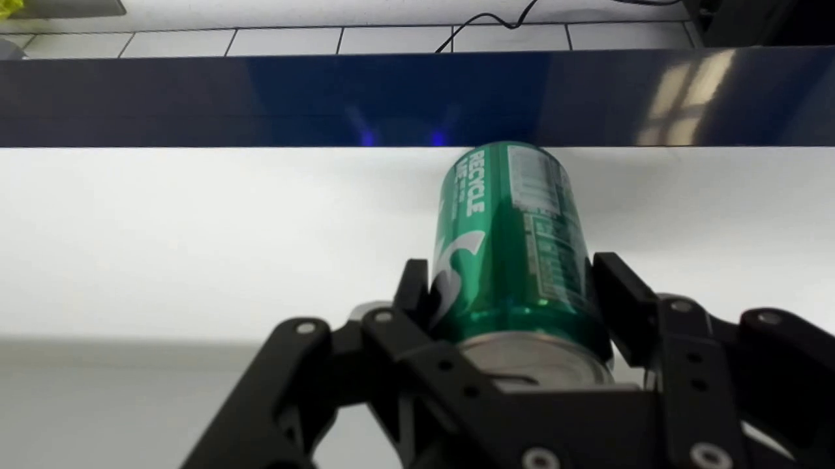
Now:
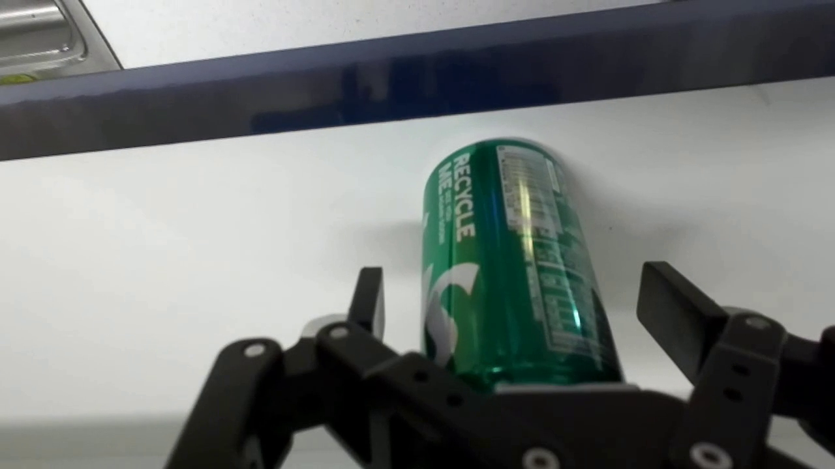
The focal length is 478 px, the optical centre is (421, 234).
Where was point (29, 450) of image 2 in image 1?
[54, 358]
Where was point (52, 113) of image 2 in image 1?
[102, 101]
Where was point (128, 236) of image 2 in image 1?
[166, 208]
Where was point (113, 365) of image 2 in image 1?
[138, 299]
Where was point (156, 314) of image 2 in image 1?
[180, 264]
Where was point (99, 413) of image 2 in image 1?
[120, 334]
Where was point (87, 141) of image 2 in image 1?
[138, 136]
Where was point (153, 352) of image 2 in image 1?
[174, 291]
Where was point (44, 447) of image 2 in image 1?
[68, 356]
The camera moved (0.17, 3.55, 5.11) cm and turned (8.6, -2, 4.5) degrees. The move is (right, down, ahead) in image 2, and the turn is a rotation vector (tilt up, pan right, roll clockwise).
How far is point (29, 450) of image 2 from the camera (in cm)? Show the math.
Same point in image 1: (54, 358)
Lens distortion: small
Corrected for the turn = (54, 358) rotated by (-8.6, 2, -4.5) degrees = (74, 463)
Shift in x = 74 − 29 = 45 px
Pixels from centre = 74 − 421 = -347 px
Depth = (focal length × move right − pixels from centre × move ahead) / shift = (478 × 0.17 − (-347) × 5.11) / 45 = (81.26 − (-1773.17)) / 45 = 1854.43 / 45 = 41.2 cm
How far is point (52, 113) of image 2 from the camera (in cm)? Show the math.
Same point in image 1: (102, 101)
Lens distortion: small
Corrected for the turn = (102, 101) rotated by (-8.6, 2, -4.5) degrees = (127, 201)
Shift in y = 201 − 113 = 88 px
Pixels from centre = 201 − 234 = -33 px
Depth = (focal length × move down − pixels from centre × move ahead) / shift = (478 × 3.55 − (-33) × 5.11) / 88 = (1696.9 − (-168.63)) / 88 = 1865.53 / 88 = 21.2 cm
